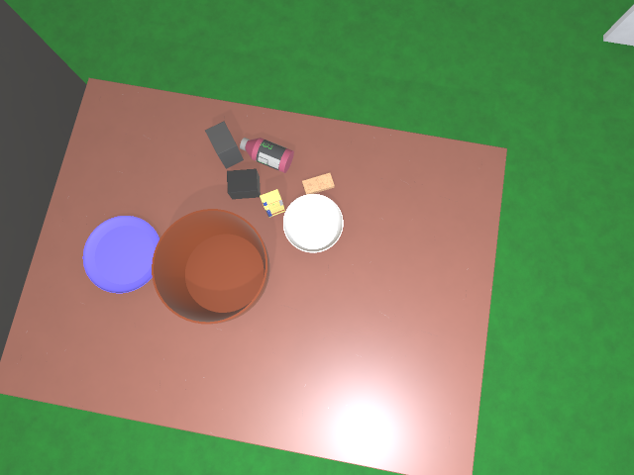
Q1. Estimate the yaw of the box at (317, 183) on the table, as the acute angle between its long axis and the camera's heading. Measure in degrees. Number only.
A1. 74

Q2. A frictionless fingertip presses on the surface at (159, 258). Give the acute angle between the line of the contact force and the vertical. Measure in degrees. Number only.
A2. 88

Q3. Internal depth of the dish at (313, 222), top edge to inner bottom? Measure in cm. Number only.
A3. 3

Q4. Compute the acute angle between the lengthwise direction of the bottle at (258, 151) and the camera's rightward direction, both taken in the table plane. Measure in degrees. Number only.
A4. 23

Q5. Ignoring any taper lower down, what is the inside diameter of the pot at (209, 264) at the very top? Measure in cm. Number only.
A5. 23

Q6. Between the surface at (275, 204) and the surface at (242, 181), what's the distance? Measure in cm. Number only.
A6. 11

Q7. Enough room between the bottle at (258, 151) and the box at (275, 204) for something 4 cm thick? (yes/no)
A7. yes

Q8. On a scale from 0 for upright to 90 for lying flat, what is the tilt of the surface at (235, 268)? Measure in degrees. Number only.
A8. 90

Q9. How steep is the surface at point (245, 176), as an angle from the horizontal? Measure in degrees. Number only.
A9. 0

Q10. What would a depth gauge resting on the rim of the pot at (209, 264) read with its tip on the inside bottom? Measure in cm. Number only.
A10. 14

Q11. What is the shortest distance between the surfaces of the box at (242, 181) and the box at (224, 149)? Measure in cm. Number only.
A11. 3

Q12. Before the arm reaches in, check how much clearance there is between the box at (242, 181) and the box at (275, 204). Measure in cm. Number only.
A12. 3

